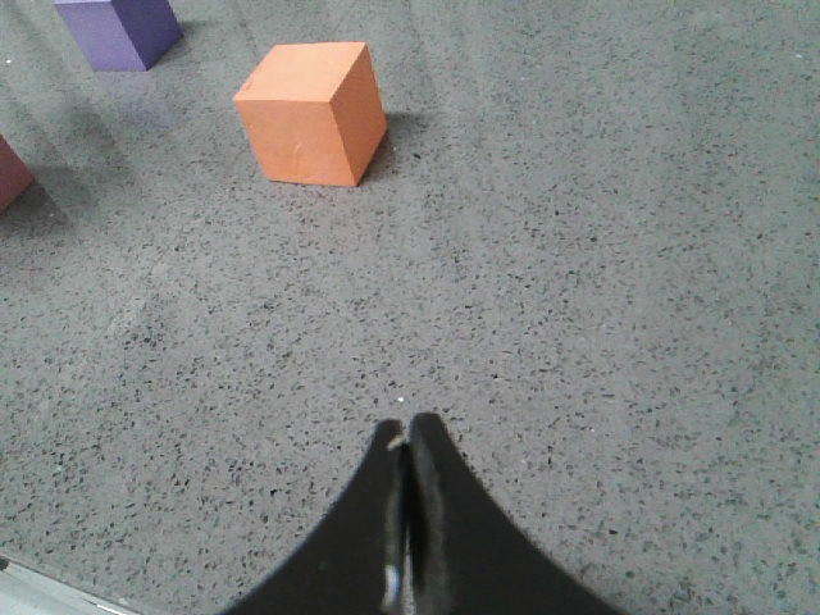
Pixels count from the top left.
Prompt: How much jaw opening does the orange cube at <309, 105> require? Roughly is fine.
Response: 9 cm

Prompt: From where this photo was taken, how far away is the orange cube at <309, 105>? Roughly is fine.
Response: 34 cm

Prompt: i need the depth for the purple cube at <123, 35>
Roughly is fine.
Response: 51 cm

